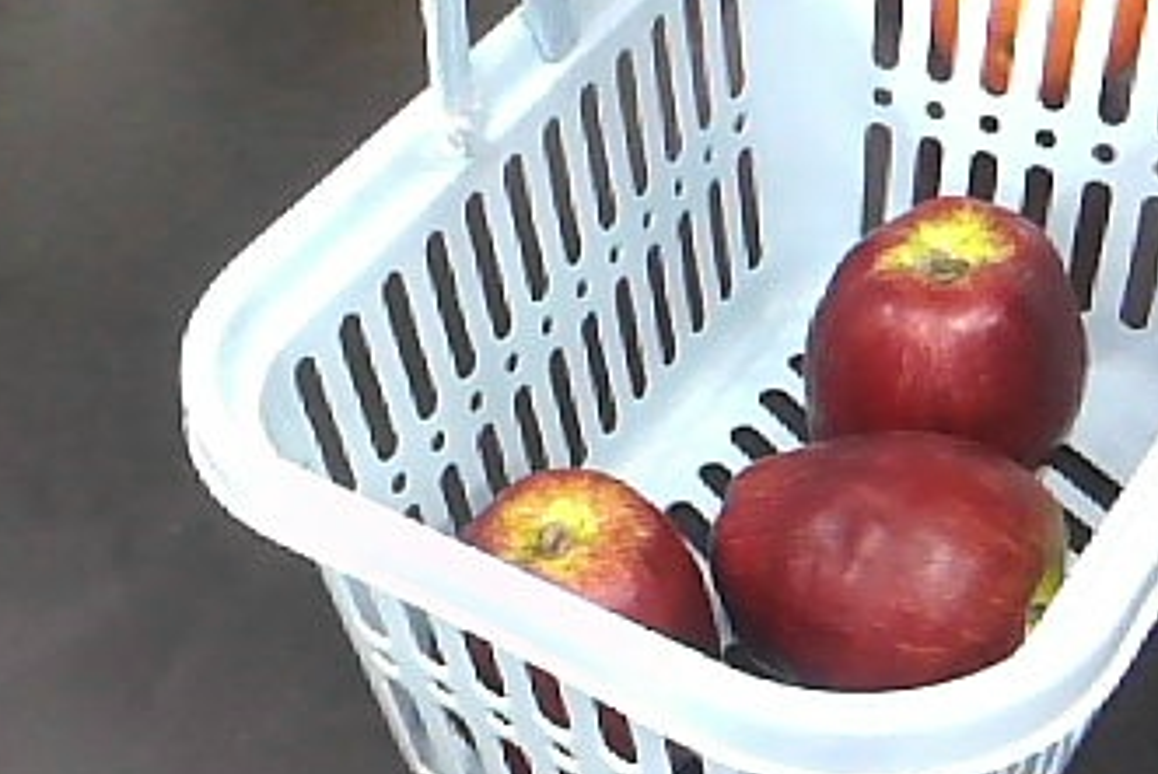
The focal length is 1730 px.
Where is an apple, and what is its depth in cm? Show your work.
Position in the image: (949, 327)
Opposite edges: (818, 307), (1085, 342)
Size in pixels = sqrt((1085 - 818)^2 + (342 - 307)^2) = 269 px
Actual size ≈ 6.4 cm
Depth = focal length * actual size / size in pixels = 1730 * 6.4 / 269 = 41.2 cm
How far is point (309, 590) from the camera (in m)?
0.509
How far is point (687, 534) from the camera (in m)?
0.478
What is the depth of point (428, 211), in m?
0.395
